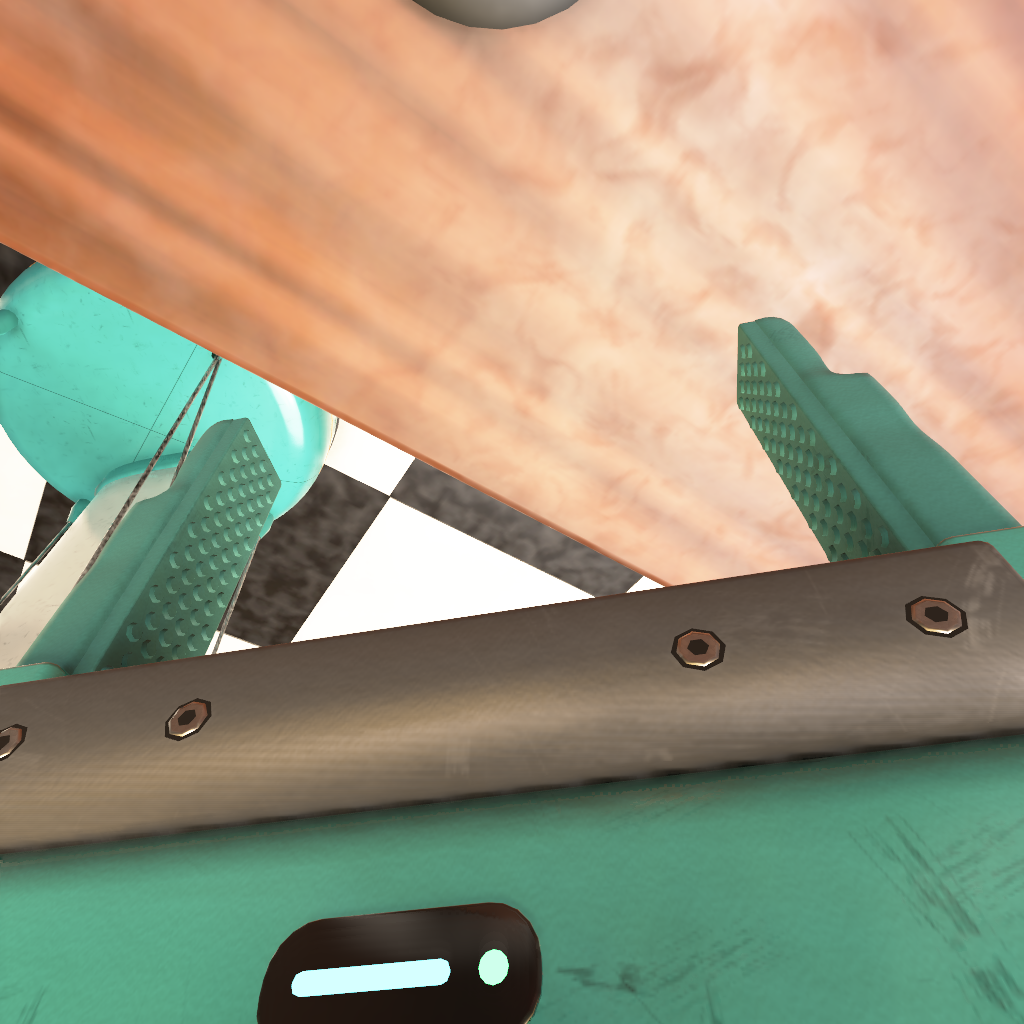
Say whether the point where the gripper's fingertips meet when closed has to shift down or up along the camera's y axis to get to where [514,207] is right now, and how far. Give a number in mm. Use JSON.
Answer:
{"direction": "up", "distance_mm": 133}

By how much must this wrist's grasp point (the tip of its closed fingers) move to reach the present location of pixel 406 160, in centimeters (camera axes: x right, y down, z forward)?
(-4.7, -14.9, 16.9)

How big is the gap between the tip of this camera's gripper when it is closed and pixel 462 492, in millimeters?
1263

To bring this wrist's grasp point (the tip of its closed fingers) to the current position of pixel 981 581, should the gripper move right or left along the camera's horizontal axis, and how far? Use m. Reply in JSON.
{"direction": "right", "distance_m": 0.047}

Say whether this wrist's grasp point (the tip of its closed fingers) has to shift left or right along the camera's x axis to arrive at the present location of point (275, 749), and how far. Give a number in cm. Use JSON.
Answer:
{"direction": "left", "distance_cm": 1.7}

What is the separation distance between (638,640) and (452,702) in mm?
18

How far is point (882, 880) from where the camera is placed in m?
0.042

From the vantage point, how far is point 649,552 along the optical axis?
0.481 meters

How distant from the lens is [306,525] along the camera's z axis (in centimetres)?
145.7

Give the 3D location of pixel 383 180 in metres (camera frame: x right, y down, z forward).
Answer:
(-0.064, -0.166, 0.325)

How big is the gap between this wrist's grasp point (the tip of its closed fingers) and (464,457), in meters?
0.278

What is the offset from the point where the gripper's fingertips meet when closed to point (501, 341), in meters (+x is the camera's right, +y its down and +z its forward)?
(-0.002, -0.075, 0.227)

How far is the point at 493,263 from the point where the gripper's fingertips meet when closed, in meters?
0.228

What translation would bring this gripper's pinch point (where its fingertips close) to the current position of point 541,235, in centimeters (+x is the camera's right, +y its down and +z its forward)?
(2.0, -12.2, 19.2)

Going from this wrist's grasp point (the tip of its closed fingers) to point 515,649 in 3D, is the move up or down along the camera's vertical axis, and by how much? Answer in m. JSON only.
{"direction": "down", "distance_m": 0.037}

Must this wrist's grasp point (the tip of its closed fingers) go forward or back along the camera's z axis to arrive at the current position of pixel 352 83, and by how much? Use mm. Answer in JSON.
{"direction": "forward", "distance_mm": 149}

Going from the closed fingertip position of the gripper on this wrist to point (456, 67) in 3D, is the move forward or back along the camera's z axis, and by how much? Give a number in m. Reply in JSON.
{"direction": "forward", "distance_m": 0.146}

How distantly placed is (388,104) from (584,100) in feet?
0.302

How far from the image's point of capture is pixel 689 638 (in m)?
0.060

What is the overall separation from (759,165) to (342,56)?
20.5 cm
